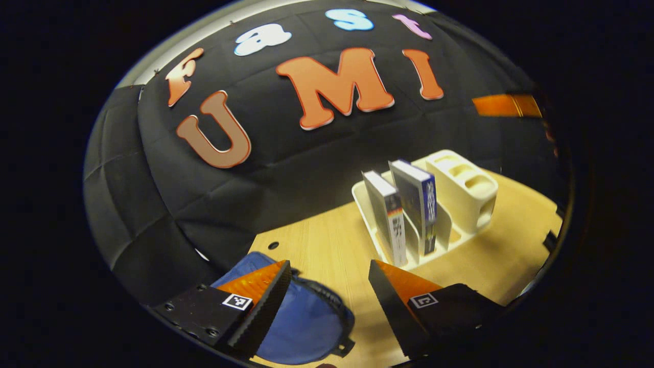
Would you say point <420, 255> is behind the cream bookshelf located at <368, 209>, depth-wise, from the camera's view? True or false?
false
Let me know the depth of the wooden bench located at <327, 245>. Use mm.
533mm
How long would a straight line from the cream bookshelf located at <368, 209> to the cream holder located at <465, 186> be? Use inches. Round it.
11in
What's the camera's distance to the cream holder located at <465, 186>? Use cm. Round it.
31cm
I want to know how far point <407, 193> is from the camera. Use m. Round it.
0.33m
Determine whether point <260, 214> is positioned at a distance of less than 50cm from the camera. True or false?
false
